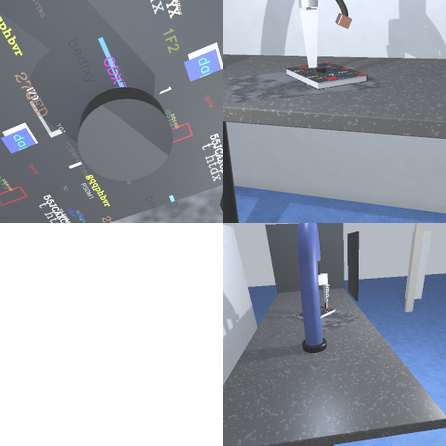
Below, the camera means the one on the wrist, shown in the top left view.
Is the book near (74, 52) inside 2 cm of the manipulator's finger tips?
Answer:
No
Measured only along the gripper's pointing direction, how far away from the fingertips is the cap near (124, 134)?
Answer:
0.3 in
